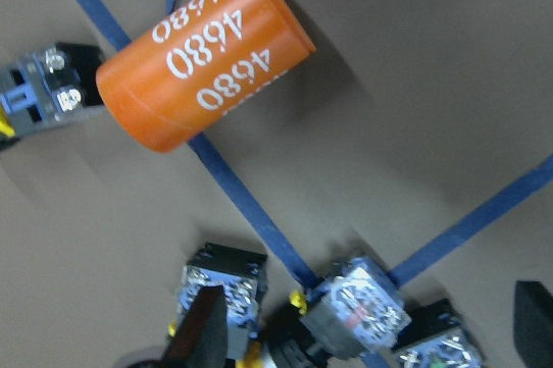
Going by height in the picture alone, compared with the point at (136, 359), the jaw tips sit higher.
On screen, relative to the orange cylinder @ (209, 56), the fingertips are lower.
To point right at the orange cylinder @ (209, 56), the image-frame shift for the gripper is up.
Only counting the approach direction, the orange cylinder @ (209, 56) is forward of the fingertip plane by 31 millimetres.
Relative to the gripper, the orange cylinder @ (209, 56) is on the left.
